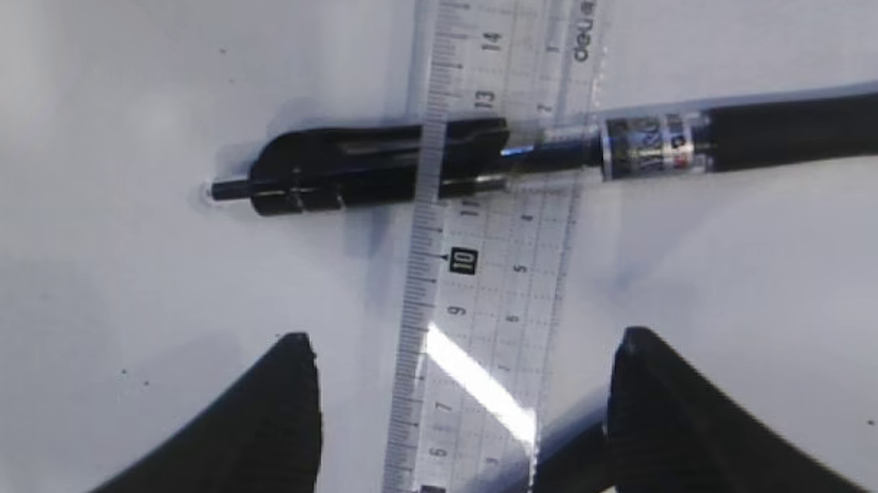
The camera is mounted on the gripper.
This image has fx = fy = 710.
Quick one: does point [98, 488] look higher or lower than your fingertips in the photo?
lower

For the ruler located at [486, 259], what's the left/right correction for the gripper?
right 0.006 m

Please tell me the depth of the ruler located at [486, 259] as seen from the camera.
0.131 m

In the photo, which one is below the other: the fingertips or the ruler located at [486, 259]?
the fingertips

